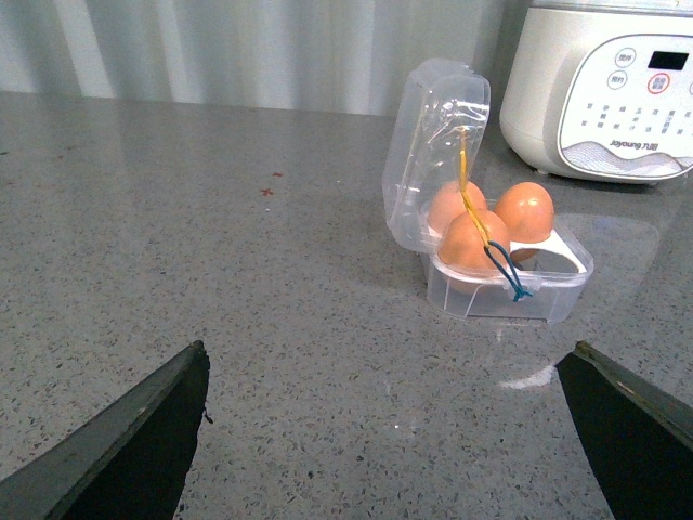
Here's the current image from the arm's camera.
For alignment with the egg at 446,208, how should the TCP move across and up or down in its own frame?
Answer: The sideways and vertical offset from the gripper's axis to the egg at 446,208 is 5.4 cm to the right and 3.3 cm down.
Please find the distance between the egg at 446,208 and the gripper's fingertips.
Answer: Straight-line range from the fingertips to the egg at 446,208: 18.4 cm.
